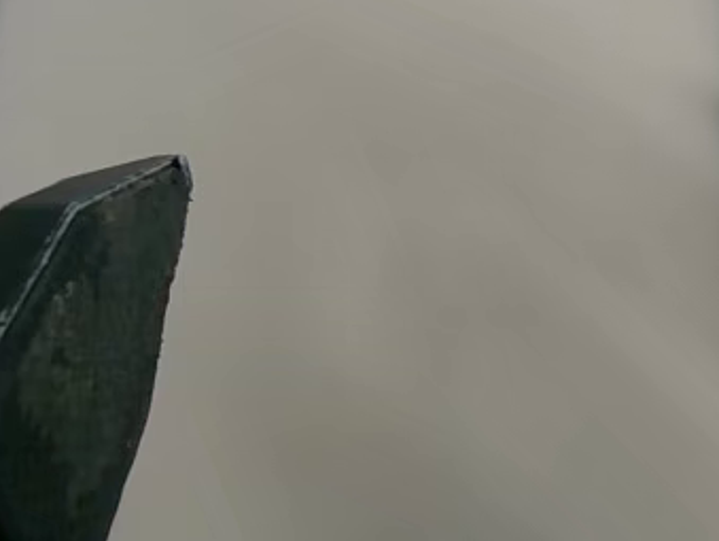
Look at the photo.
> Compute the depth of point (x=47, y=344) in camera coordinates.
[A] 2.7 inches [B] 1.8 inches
[A]
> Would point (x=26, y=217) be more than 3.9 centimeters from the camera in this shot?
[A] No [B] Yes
[B]
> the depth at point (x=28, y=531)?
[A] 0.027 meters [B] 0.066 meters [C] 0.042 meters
[B]
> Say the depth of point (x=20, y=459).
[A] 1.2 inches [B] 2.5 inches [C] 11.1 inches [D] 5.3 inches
[B]
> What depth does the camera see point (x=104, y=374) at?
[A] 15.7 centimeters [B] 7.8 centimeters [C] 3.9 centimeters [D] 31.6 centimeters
[B]
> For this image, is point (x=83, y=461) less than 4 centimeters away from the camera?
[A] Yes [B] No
[B]
